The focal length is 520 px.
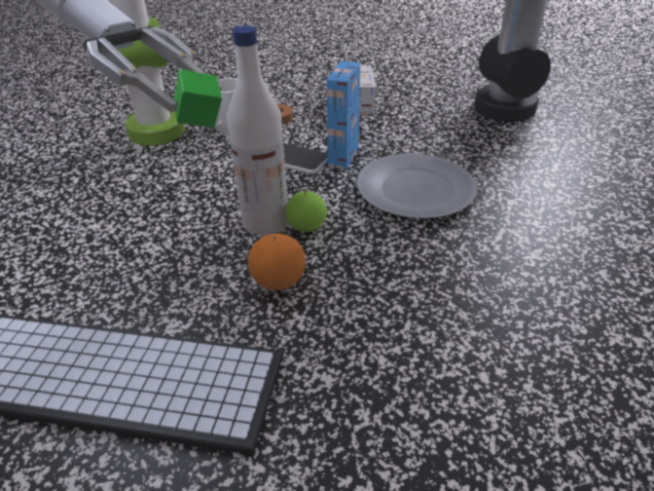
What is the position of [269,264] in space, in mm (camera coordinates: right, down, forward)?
(-75, 25, 677)

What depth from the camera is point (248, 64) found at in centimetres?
67.5

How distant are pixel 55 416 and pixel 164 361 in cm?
12.2

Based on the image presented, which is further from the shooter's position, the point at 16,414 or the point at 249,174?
the point at 249,174

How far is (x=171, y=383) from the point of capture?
1.922 ft

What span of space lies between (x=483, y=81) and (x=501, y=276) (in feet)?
2.378

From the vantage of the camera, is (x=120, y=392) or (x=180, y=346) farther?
(x=180, y=346)

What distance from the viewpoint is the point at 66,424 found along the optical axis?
1.839 feet

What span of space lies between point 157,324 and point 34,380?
0.149 metres

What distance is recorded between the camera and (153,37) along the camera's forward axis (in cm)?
58.9

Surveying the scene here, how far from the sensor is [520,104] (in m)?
1.098

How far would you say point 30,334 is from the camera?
0.647 m

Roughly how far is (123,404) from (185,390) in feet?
0.220

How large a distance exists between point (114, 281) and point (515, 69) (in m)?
0.844

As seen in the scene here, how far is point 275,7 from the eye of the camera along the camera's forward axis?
1.833 meters

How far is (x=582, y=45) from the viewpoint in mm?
1482

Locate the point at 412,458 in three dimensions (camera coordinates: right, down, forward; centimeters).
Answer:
(8.7, 21.7, 53.0)

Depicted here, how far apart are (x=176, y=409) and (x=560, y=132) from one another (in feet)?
3.024

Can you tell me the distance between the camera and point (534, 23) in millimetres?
1009

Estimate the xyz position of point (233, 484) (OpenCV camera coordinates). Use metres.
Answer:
(-0.092, 0.235, 0.512)
